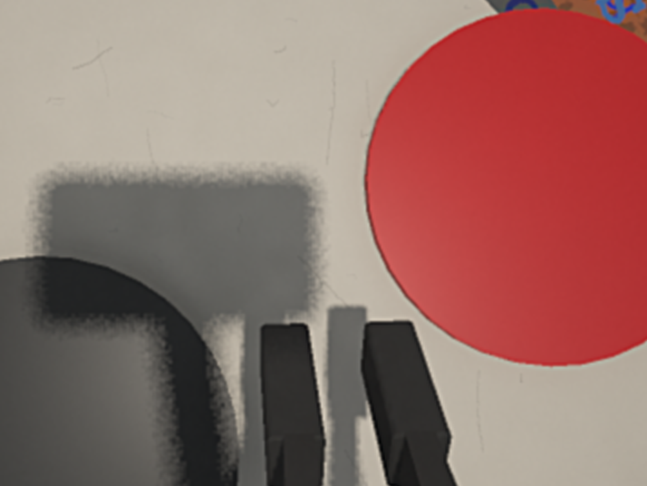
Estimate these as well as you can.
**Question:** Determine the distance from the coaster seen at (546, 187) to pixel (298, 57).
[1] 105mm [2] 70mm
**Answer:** 2

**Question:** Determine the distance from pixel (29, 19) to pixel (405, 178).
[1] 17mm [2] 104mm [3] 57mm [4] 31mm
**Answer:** 2

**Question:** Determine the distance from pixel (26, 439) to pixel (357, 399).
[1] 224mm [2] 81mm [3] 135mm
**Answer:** 2

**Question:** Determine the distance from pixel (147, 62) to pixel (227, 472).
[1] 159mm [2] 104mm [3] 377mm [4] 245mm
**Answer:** 2

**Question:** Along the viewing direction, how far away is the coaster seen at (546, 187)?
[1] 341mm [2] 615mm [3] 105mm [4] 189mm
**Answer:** 4

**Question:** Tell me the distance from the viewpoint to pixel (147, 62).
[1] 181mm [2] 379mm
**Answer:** 1

